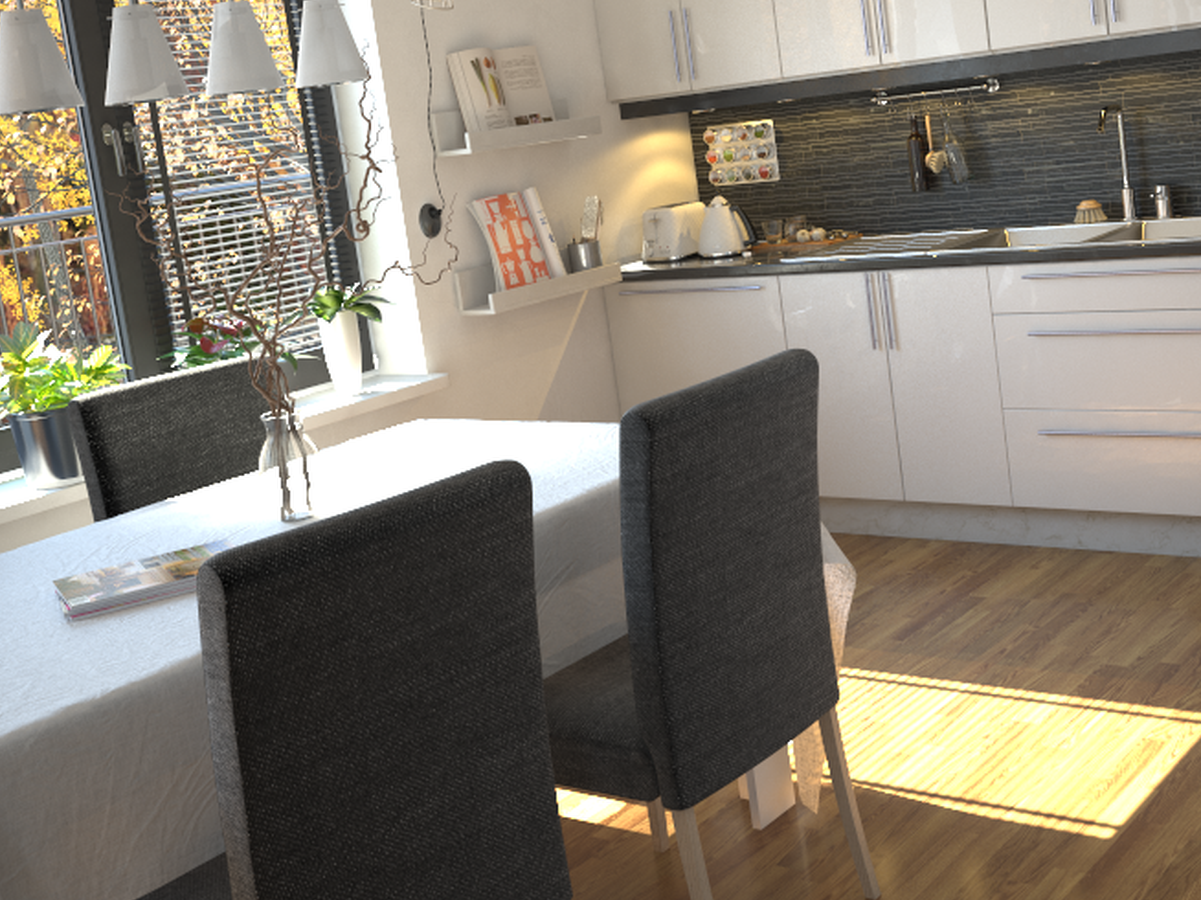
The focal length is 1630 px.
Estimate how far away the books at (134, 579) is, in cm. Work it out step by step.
Opposite edges: (55, 588), (235, 544)
True size: about 28.3 cm
Apparent size = sqrt((235 - 55)^2 + (588 - 544)^2) = 185 px
Depth = focal length * true size / apparent size = 1630 * 28.3 / 185 = 249.3 cm
